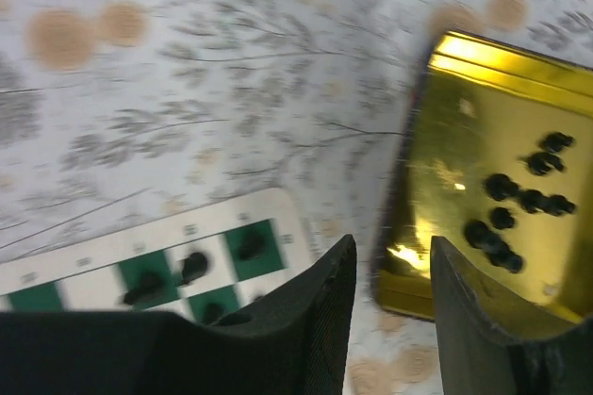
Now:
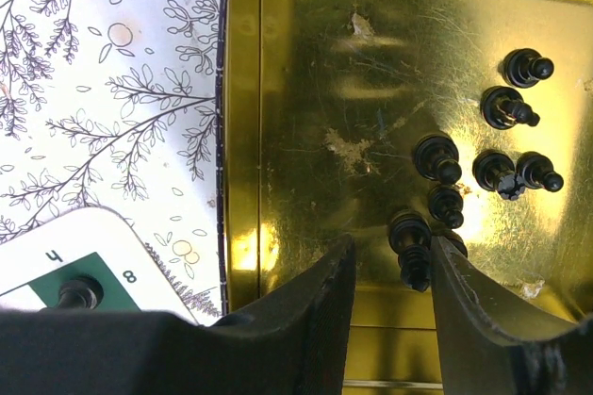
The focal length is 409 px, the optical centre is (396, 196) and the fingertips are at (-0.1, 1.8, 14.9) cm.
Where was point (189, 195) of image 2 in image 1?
[340, 190]
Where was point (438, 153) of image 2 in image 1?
[500, 185]
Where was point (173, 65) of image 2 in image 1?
[354, 111]
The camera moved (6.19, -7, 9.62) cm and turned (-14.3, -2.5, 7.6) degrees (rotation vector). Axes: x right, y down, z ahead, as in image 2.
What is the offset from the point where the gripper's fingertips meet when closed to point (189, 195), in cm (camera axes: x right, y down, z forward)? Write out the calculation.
In image 1: (340, 190)
Lens distortion: small
With the camera's turn undone = (340, 190) rotated by (14.3, 2.5, -7.6) degrees = (349, 93)
Parallax in x = 349 - 189 = 160 px
Pixels from centre = 349 - 396 = -47 px
Depth = (focal length * move right - pixels from centre * move ahead) / parallax = (409 * 6.19 - (-47) * 9.62) / 160 = (2531.71 - (-452.14)) / 160 = 2983.85 / 160 = 18.6 cm
Right of the camera = (x - centre x) * depth / focal length = (189 - 396) * 18.6 / 409 = -9.4 cm
Down from the camera = (y - centre y) * depth / focal length = (195 - 196) * 18.6 / 409 = 0.0 cm
From the fingertips = (right, down, depth) - fingertips = (-9.4, 0.0, 18.6) - (-0.1, 1.8, 14.9) = (-9.3, -1.8, 3.7) cm
Between the fingers? no
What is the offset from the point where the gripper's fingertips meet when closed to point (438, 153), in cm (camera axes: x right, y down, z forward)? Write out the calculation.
In image 1: (500, 185)
Lens distortion: small
With the camera's turn undone = (500, 185) rotated by (14.3, 2.5, -7.6) degrees = (515, 63)
Parallax in y = 63 - 153 = -90 px
Pixels from centre = 63 - 196 = -133 px
Depth = (focal length * move down - pixels from centre * move ahead) / parallax = (409 * (-7) - (-133) * 9.62) / (-90) = (-2863 - (-1279.46)) / (-90) = -1583.54 / (-90) = 17.6 cm
Right of the camera = (x - centre x) * depth / focal length = (438 - 396) * 17.6 / 409 = 1.8 cm
Down from the camera = (y - centre y) * depth / focal length = (153 - 196) * 17.6 / 409 = -1.9 cm
From the fingertips = (right, down, depth) - fingertips = (1.8, -1.9, 17.6) - (-0.1, 1.8, 14.9) = (1.9, -3.7, 2.7) cm
Between the fingers? no
